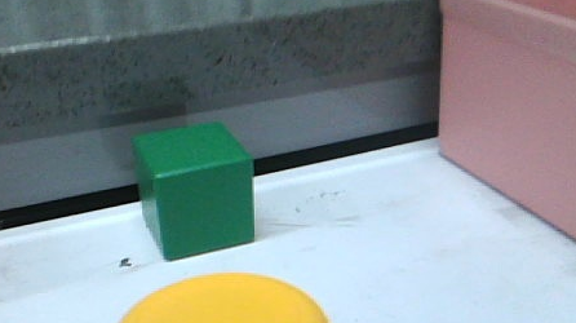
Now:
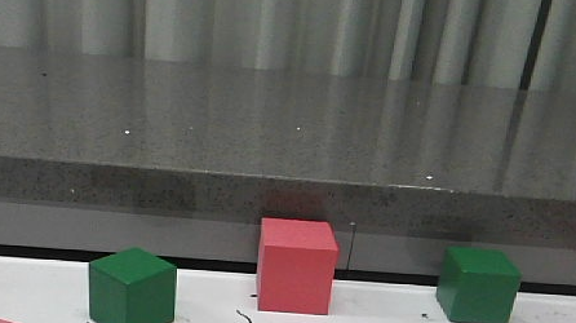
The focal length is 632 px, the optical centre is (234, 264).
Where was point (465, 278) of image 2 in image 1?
[163, 187]
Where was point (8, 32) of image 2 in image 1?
out of view
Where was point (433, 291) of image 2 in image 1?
[139, 211]
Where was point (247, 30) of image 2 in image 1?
out of view
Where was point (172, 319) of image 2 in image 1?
out of view
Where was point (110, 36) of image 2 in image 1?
out of view
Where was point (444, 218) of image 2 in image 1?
[117, 89]
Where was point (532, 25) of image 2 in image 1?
out of view
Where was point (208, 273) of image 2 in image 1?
out of view
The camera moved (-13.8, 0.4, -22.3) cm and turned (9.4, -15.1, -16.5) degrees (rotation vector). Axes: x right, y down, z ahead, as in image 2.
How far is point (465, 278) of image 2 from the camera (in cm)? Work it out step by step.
Same point in image 1: (163, 187)
Lens distortion: small
With the camera's turn undone = (163, 187) rotated by (-9.4, 15.1, 16.5) degrees = (339, 297)
Disparity in x = 339 − 465 = -126 px
Pixels from centre = 339 − 234 = 105 px
Depth = (focal length × move right − pixels from centre × move ahead) / disparity = (632 × (-13.8) − 105 × (-22.3)) / (-126) = (-8721.6 − (-2341.5)) / (-126) = -6380.1 / (-126) = 50.6 cm
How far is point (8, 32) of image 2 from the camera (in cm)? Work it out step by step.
Same point in image 1: out of view, so can't triangulate
Depth by eye ≈ 111.0 cm
